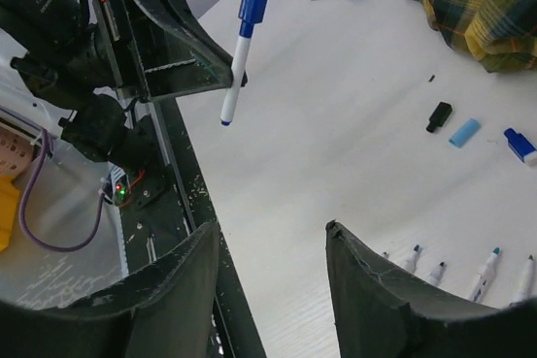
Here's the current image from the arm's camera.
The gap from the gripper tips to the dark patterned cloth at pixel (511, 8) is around 282 mm.
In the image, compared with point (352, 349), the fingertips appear higher.
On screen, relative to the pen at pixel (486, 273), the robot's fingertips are higher.
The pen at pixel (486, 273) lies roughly 247 mm from the fingertips.
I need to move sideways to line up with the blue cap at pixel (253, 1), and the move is 12 mm to the left.
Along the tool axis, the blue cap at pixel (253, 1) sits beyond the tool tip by 156 mm.
